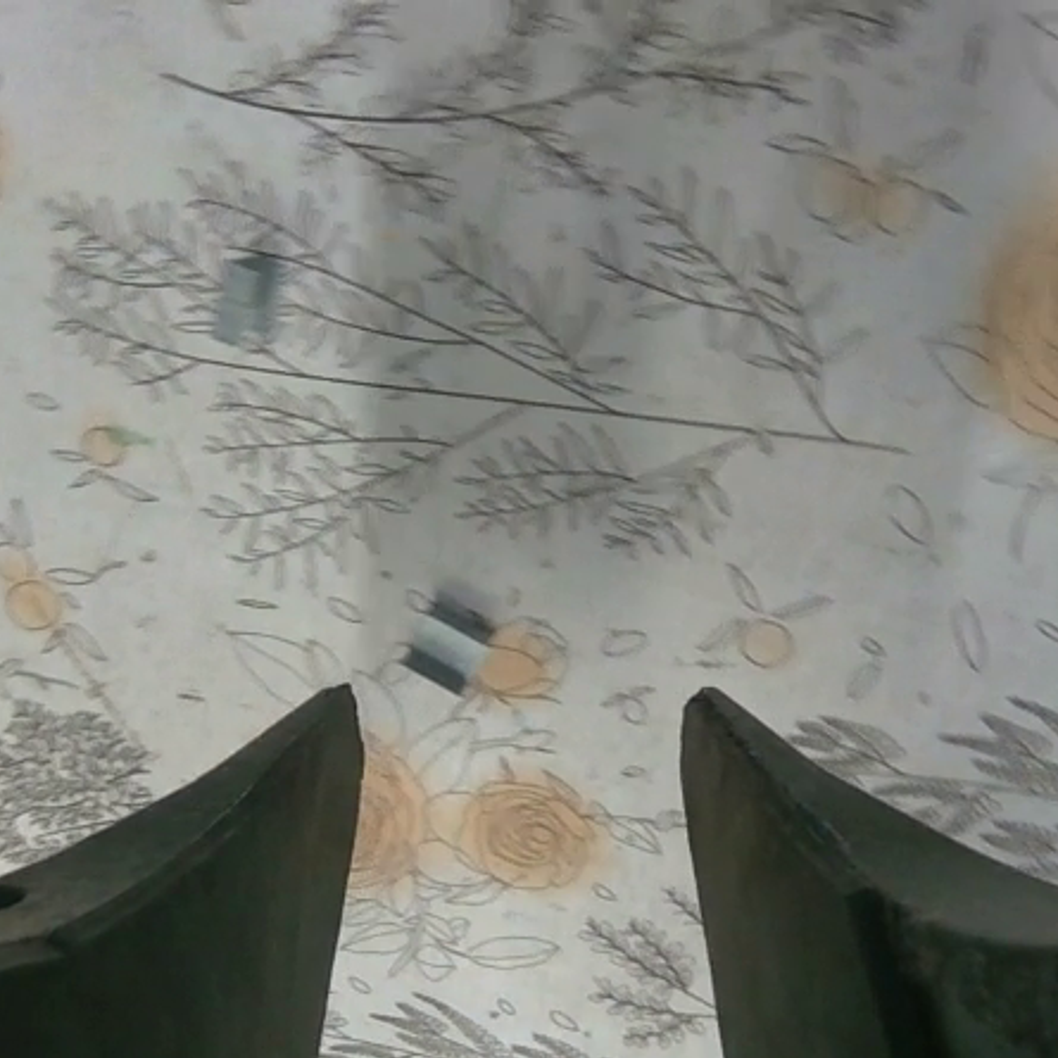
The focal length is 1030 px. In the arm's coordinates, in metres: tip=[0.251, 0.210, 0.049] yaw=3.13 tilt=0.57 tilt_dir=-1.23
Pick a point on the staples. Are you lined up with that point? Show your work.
Staples: pixel (457, 643)
Where the gripper would land: (574, 599)
Offset right in the picture ≈ -0.023 m
Offset up in the picture ≈ -0.010 m
Picture right, in the arm's axes = (cos(yaw), sin(yaw)) = (cos(3.13), sin(3.13)) = (-1.000, 0.012)
Picture up, in the arm's axes = (-sin(yaw), cos(yaw)) = (-0.012, -1.000)
Move = offset right · picture right + offset up · picture up = -0.023 · (-1.000, 0.012) + (-0.010) · (-0.012, -1.000) = (0.023, 0.010) m
New position = tip + move = (0.251, 0.210) + (0.023, 0.010) = (0.274, 0.220) m
Distance to move = √(0.023² + 0.010²) = 0.025 m
Lined up (within 0.02 m)? 0.025 ≥ 0.02, so no
